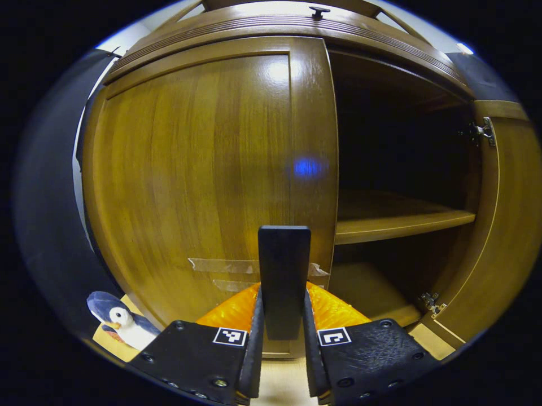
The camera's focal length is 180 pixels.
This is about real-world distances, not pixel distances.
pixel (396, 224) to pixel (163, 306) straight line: 0.305 m
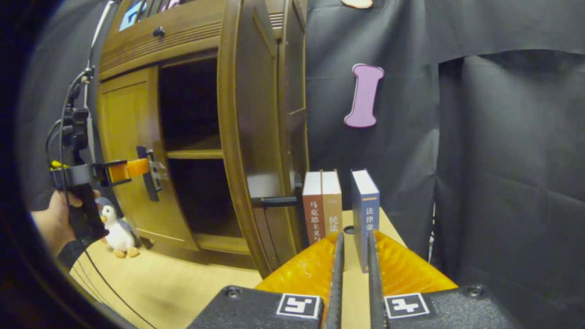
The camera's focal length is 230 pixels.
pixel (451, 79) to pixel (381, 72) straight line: 0.271 m
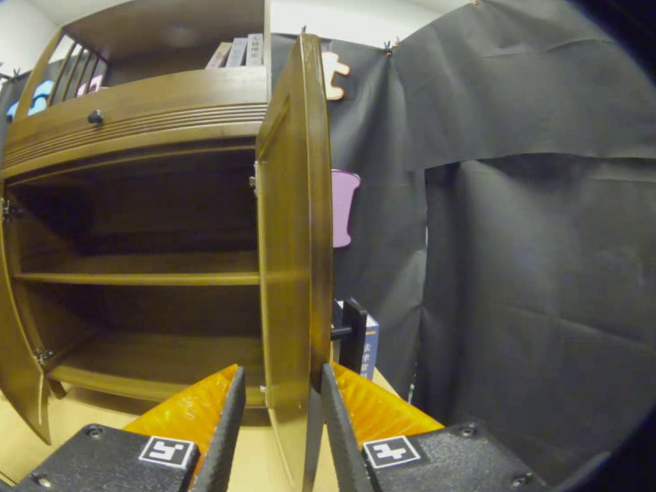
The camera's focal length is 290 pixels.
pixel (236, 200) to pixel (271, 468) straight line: 0.639 m
